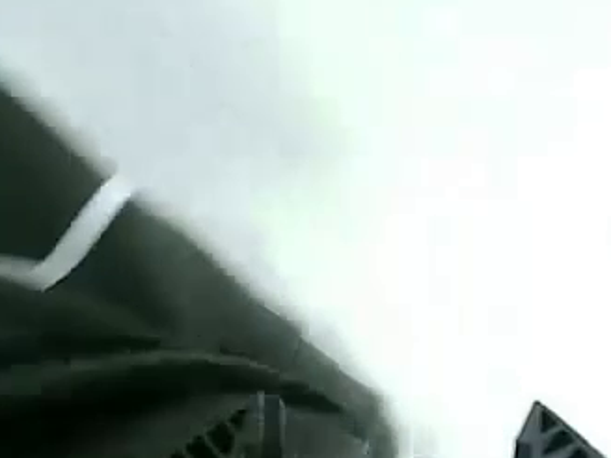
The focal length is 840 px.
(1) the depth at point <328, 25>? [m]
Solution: about 0.180m
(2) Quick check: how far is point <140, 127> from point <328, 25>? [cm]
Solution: about 4.5cm
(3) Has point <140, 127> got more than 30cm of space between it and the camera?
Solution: no
